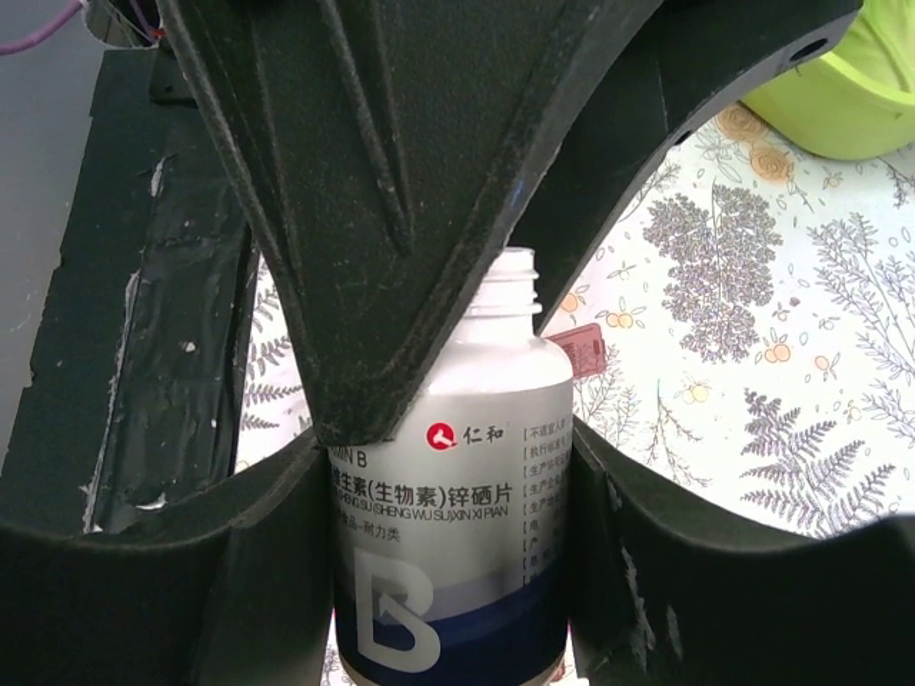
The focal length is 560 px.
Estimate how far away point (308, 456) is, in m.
0.108
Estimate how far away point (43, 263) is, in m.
0.360
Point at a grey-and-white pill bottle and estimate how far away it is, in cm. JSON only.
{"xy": [449, 596], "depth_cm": 9.7}
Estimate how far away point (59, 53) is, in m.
0.423
